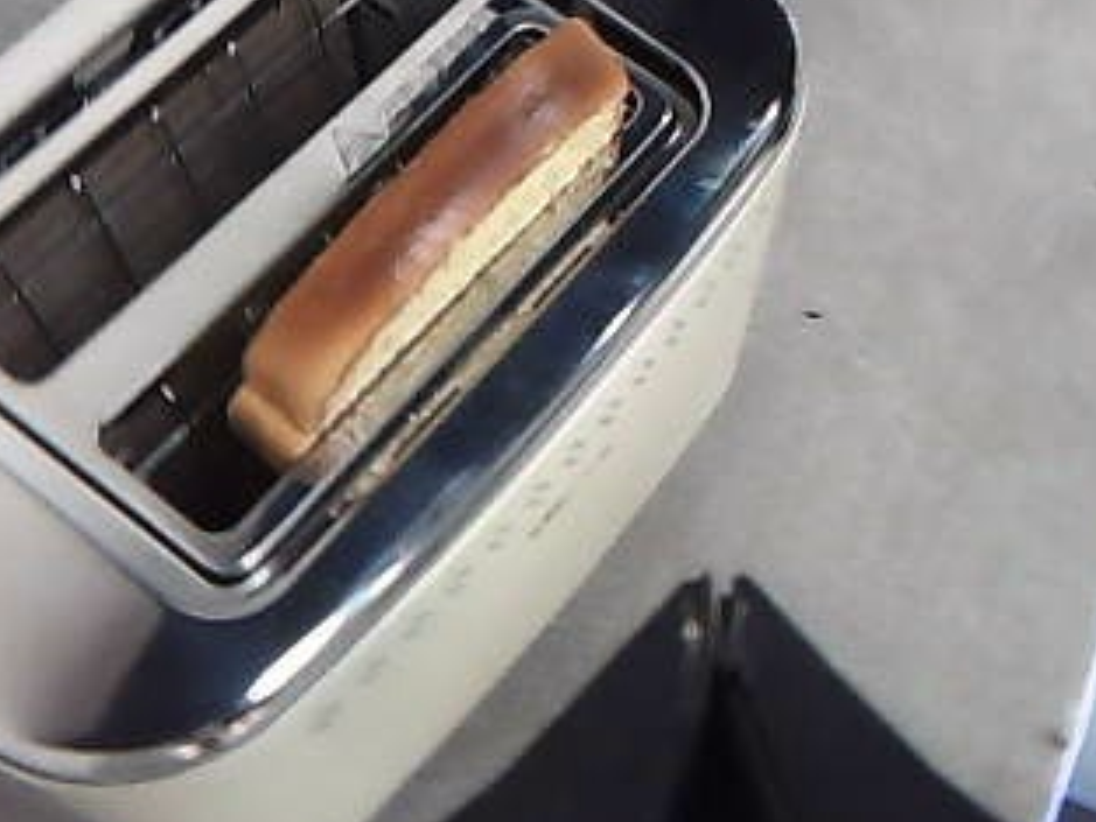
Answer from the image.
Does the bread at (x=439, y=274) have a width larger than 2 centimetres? yes
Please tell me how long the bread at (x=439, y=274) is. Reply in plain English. Measured along its longest side, the bread at (x=439, y=274) is about 11.3 centimetres.
